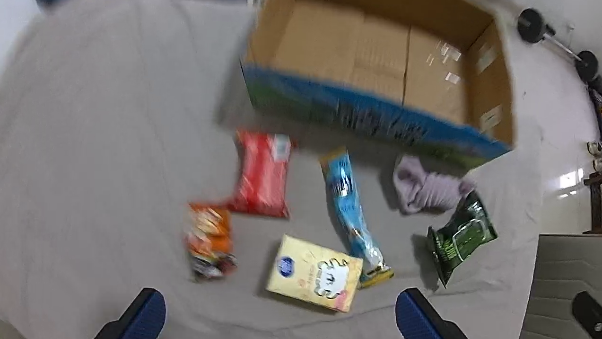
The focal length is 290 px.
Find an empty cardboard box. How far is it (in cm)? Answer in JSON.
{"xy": [376, 40], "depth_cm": 33.6}
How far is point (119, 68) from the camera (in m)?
0.34
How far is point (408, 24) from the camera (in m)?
0.35
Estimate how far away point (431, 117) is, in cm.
23.0
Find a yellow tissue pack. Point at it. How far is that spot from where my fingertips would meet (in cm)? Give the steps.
Where the fingertips would meet: pixel (275, 280), depth ≈ 13.1 cm
Yellow tissue pack: pixel (315, 275), depth ≈ 27.9 cm
Ahead = object depth − fingertip depth = 27.9 − 13.1 = 14.8 cm
Right of the fingertips ≈ 3.9 cm
Down from the fingertips ≈ 3.5 cm
Distance = √(ahead² + right² + down²) = √(14.8² + 3.9² + 3.5²) = 15.7 cm
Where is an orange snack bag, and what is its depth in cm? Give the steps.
Pixel: (208, 239)
Edges: (206, 203), (213, 277)
Size in pixels = √((213 − 206)² + (277 − 203)²) = 74 px
True size ≈ 7.8 cm
Distance from the camera = focal length × true size / size in pixels = 290 × 7.8 / 74 = 30.6 cm
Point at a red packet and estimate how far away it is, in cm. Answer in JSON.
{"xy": [263, 174], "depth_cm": 30.2}
